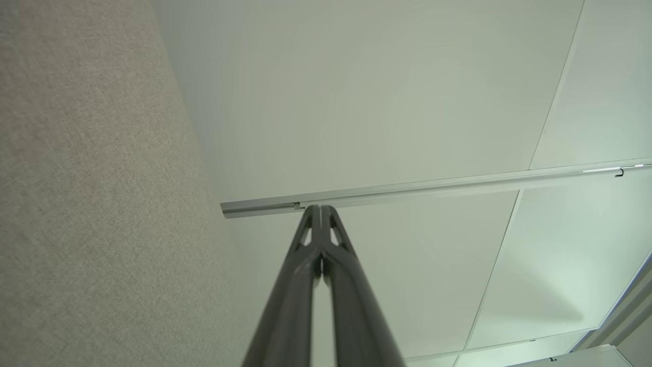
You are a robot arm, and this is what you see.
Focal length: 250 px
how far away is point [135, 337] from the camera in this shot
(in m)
0.193 m
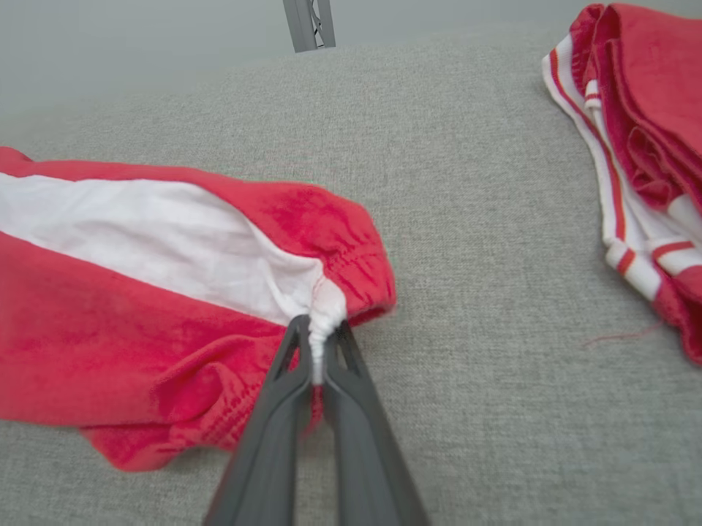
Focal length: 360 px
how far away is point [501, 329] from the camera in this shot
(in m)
0.125 m
